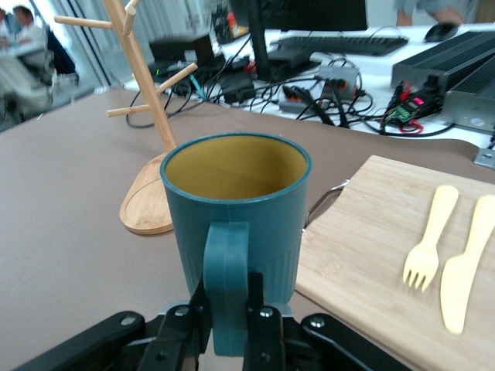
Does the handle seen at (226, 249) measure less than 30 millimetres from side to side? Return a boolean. True
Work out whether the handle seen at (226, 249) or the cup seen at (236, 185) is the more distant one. Out of the handle seen at (226, 249) and the cup seen at (236, 185), the one further from the camera is the cup.
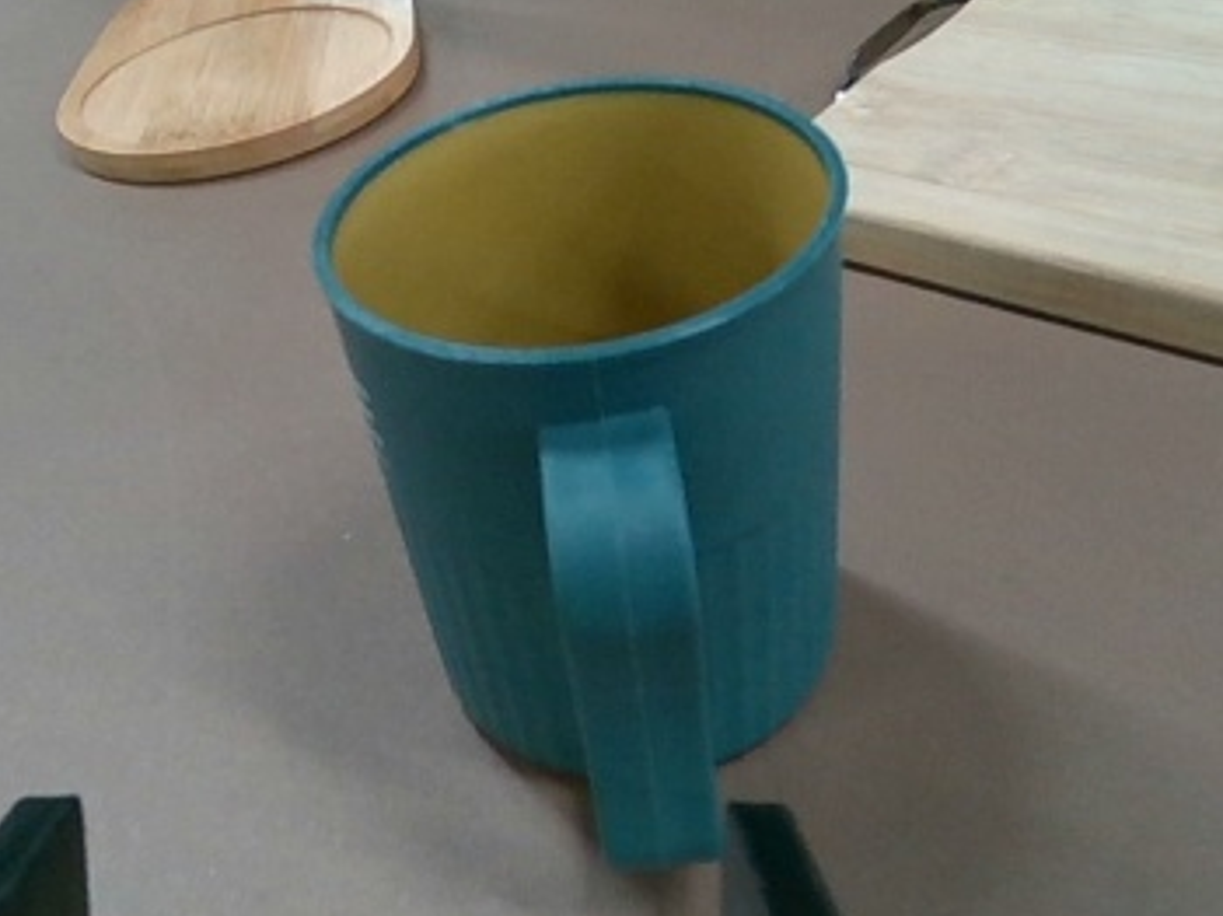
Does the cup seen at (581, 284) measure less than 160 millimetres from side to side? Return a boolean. True
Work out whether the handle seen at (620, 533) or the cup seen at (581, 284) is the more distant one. Out of the handle seen at (620, 533) and the cup seen at (581, 284), the one further from the camera is the cup.
